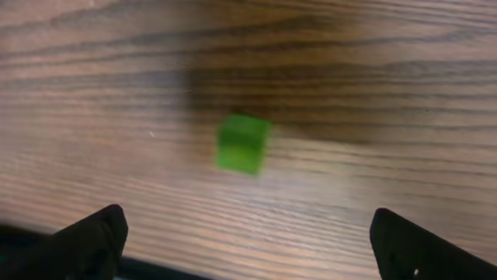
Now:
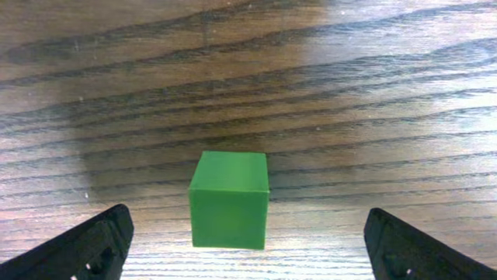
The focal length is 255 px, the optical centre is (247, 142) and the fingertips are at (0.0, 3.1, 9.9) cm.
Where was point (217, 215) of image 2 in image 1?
[231, 147]
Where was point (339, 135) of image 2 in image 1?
[321, 115]
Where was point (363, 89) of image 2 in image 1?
[340, 85]
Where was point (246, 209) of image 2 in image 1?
[249, 145]
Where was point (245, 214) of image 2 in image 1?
[248, 147]
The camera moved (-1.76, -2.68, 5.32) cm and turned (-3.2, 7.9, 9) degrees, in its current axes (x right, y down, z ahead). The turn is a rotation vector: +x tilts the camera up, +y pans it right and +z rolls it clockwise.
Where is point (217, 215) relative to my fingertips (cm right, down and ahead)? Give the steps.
Same point in image 1: (231, 147)
Lens distortion: small
Without the rotation = (231, 147) rotated by (3.2, -7.9, -9) degrees = (195, 138)
Parallax in y = 138 - 215 = -77 px
Pixels from centre = 138 - 142 = -4 px
Depth = (focal length · move down - pixels from centre · move ahead) / parallax = (255 · (-2.68) - (-4) · 5.32) / (-77) = (-683.4 - (-21.28)) / (-77) = -662.12 / (-77) = 8.6 cm
Right of the camera = (x - centre x) · depth / focal length = (217 - 247) · 8.6 / 255 = -1.0 cm
Down from the camera = (y - centre y) · depth / focal length = (215 - 142) · 8.6 / 255 = 2.5 cm
Offset = (right, down, depth) - fingertips = (-1.0, 2.5, 8.6) - (0.0, 3.1, 9.9) = (-1.0, -0.6, -1.3) cm
Between the fingers? maybe
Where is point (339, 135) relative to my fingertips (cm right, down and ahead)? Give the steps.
Same point in image 1: (321, 115)
Lens distortion: small
Without the rotation = (321, 115) rotated by (3.2, -7.9, -9) degrees = (279, 93)
Parallax in x = 279 - 339 = -60 px
Pixels from centre = 279 - 247 = 32 px
Depth = (focal length · move right - pixels from centre · move ahead) / parallax = (255 · (-1.76) - 32 · 5.32) / (-60) = (-448.8 - 170.24) / (-60) = -619.04 / (-60) = 10.3 cm
Right of the camera = (x - centre x) · depth / focal length = (339 - 247) · 10.3 / 255 = 3.7 cm
Down from the camera = (y - centre y) · depth / focal length = (135 - 142) · 10.3 / 255 = -0.3 cm
Offset = (right, down, depth) - fingertips = (3.7, -0.3, 10.3) - (0.0, 3.1, 9.9) = (3.7, -3.4, 0.4) cm
Between the fingers? no
